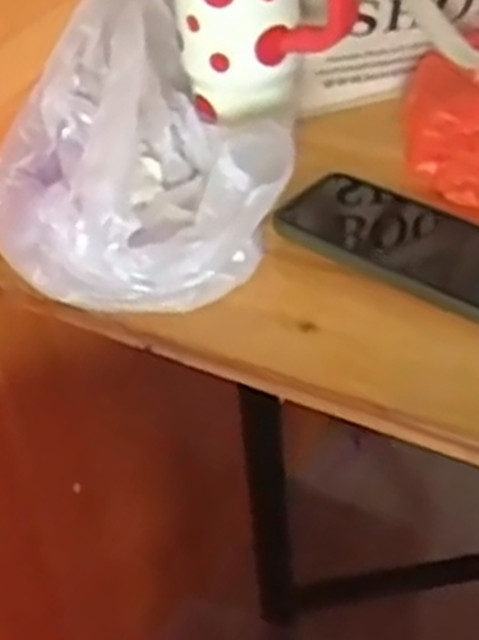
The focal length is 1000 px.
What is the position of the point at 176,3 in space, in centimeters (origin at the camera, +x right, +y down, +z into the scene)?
(-4.2, -21.7, 67.2)

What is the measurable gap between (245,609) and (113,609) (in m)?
0.160

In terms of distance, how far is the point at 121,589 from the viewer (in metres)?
1.062

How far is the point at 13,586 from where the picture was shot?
31.31 inches

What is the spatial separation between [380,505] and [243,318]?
2.474 ft

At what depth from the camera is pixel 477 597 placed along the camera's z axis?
3.819ft

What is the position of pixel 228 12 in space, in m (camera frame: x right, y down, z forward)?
(-0.007, -0.196, 0.627)

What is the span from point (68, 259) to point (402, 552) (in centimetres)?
85.6

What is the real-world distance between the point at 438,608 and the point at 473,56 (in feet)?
2.319

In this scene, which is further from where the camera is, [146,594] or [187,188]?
[146,594]

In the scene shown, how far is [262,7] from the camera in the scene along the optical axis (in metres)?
0.627

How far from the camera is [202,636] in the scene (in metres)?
1.144

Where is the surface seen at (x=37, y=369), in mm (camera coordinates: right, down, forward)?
(-159, 39, 781)

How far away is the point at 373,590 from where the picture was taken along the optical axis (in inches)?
45.70

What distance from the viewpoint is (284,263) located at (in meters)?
0.650

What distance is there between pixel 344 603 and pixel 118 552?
28.8 centimetres

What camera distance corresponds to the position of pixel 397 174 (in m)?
0.702

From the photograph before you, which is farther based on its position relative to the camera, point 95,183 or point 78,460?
point 78,460

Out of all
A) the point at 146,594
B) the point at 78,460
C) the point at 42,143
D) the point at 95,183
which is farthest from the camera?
the point at 146,594

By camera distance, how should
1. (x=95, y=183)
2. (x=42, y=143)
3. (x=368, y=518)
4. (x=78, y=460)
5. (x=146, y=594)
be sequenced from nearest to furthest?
(x=95, y=183) < (x=42, y=143) < (x=78, y=460) < (x=146, y=594) < (x=368, y=518)

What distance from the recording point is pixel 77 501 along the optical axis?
92.3 cm

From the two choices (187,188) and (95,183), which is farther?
(187,188)

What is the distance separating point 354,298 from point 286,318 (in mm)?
43
